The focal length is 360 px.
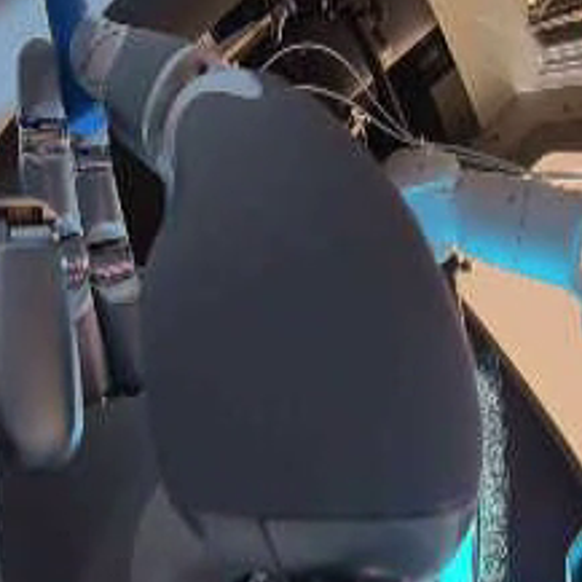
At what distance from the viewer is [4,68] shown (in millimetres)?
123

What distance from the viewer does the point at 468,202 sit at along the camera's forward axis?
0.443m

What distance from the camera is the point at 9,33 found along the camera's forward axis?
0.103 m

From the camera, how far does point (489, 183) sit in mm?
432
